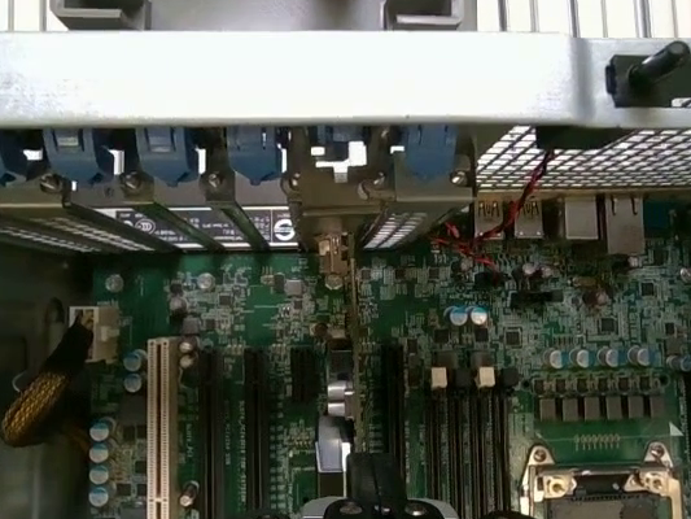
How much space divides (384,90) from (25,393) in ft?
0.488

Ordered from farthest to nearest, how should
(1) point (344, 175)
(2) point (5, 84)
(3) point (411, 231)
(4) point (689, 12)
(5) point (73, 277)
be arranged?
(4) point (689, 12)
(5) point (73, 277)
(3) point (411, 231)
(1) point (344, 175)
(2) point (5, 84)

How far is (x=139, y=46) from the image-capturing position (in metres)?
0.085

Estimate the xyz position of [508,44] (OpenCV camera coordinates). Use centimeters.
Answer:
(2.8, -3.7, 9.0)

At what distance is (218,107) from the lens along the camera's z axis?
8.5 cm

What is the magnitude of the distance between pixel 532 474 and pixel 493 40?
0.667 feet

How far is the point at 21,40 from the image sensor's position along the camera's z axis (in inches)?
3.31

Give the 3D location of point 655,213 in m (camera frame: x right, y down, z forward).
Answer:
(0.145, -0.021, 0.241)

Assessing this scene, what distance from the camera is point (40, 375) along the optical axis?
0.162 meters

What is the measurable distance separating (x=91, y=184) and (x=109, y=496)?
0.162 meters

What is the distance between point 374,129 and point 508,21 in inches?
7.89

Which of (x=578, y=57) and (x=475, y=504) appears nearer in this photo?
(x=578, y=57)

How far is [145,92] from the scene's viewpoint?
3.33 inches

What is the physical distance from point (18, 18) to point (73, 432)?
213mm

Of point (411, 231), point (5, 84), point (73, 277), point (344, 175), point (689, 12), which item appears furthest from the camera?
point (689, 12)

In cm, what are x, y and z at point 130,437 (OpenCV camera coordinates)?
(-9.6, 7.9, 22.1)

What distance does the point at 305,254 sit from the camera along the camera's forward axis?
0.780ft

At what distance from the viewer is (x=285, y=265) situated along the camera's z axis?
0.776 ft

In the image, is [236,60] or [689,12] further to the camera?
[689,12]

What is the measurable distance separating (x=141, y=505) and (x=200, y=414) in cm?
4.6

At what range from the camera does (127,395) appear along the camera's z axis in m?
0.221

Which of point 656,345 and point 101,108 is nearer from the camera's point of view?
point 101,108

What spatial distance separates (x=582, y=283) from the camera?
0.794 ft
